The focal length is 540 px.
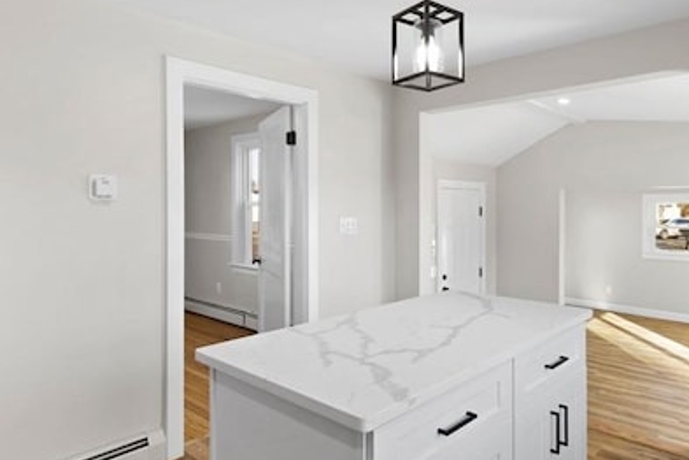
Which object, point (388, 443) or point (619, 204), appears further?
point (619, 204)

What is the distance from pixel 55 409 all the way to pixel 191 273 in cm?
421

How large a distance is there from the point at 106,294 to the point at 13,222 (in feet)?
1.73

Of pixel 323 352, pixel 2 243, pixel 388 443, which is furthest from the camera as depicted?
pixel 2 243

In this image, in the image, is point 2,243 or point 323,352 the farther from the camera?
point 2,243

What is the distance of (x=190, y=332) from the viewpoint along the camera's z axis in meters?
5.79

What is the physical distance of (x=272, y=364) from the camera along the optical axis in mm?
1518

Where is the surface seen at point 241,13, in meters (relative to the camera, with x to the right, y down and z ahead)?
(-0.52, -1.12, 2.79)

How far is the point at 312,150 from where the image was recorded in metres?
3.64

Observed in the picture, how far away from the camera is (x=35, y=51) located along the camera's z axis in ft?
8.17

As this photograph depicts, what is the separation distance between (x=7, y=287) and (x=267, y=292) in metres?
1.86

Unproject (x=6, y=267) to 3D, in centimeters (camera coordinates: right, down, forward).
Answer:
(-143, 15, 244)

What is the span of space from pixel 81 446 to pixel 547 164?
5.84 m

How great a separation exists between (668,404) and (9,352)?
381 cm

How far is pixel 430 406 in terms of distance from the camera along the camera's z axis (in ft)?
4.49

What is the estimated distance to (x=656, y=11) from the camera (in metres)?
2.56

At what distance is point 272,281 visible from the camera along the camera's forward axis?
13.1 ft

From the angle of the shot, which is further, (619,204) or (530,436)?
(619,204)

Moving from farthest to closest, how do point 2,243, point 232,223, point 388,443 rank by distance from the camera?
point 232,223
point 2,243
point 388,443

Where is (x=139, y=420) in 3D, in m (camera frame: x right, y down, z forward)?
(-1.03, 0.96, 2.88)

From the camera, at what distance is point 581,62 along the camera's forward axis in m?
3.07

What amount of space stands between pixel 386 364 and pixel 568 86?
2.40 meters

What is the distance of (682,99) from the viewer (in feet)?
15.2
